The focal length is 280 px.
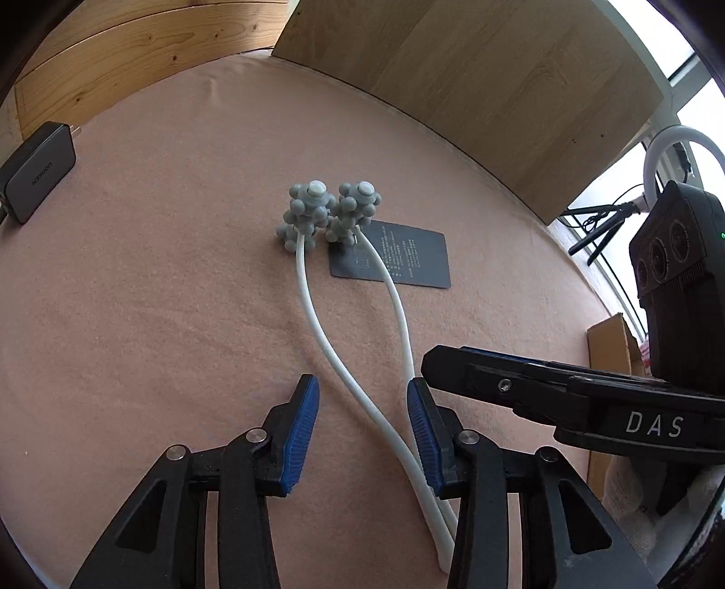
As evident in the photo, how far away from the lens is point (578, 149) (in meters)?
0.295

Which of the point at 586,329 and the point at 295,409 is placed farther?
the point at 586,329

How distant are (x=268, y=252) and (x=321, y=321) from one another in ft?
0.158

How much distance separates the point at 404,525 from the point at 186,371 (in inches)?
5.20

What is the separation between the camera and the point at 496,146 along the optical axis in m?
0.341

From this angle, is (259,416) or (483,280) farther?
(483,280)

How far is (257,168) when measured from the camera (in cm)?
16.7

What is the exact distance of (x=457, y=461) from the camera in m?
0.070

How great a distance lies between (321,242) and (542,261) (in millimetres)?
311

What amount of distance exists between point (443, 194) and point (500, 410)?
210 mm

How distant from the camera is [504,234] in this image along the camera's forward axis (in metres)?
0.288

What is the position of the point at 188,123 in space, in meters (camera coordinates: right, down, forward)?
(-0.143, -0.151, 0.156)

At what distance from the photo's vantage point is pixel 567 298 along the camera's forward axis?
1.051 ft

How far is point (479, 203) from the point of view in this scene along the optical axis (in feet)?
0.959

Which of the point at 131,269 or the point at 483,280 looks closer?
the point at 131,269

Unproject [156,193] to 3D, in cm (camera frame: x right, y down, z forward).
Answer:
(-12.7, -7.0, 12.5)

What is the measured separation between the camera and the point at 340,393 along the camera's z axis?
0.132 meters
